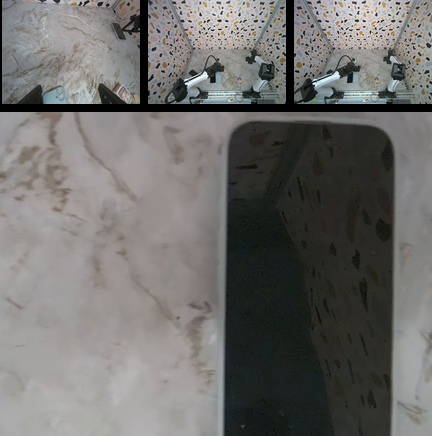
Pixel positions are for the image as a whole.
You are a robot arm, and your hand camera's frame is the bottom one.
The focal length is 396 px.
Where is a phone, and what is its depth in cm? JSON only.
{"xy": [308, 309], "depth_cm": 16.4}
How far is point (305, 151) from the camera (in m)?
0.164
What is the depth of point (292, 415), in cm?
16.3
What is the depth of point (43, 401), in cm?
16.7
